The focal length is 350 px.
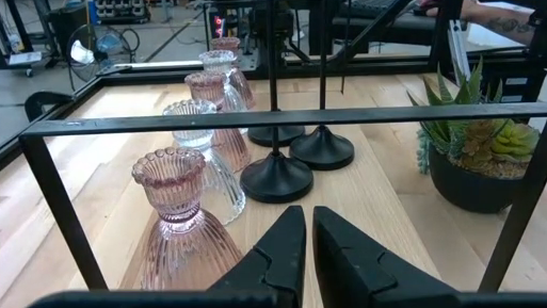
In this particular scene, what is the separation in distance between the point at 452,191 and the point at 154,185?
0.969 feet

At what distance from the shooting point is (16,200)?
16.01 inches

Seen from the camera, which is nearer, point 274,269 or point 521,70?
point 274,269

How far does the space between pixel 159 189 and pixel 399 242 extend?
22.4cm

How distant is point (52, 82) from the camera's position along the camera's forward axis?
9.117ft

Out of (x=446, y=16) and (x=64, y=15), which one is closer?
(x=446, y=16)

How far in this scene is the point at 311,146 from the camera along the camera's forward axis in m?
0.438

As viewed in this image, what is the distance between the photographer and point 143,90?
698mm

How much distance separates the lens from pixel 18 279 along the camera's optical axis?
309 millimetres

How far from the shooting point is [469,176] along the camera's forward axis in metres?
0.326

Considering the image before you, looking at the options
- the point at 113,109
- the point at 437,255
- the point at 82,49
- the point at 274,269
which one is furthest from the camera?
the point at 82,49

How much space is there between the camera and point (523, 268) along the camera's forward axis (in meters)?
0.305

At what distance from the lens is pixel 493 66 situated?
70.3 centimetres

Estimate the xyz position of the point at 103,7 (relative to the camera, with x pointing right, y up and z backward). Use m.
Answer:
(-1.636, 1.409, -3.343)

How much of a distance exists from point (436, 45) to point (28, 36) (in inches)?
153.75

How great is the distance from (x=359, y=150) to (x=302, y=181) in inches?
4.61

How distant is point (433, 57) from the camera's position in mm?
725

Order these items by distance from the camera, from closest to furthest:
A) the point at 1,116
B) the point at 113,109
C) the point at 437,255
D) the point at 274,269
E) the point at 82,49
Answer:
the point at 274,269 → the point at 437,255 → the point at 113,109 → the point at 1,116 → the point at 82,49

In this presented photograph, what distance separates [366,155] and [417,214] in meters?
0.115

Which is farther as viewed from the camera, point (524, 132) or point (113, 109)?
point (113, 109)

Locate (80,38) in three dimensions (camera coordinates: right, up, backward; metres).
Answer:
(-1.794, 1.070, -3.218)

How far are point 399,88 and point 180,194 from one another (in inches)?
21.49

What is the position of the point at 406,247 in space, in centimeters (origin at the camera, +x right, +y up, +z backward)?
(12.2, -8.6, -31.2)
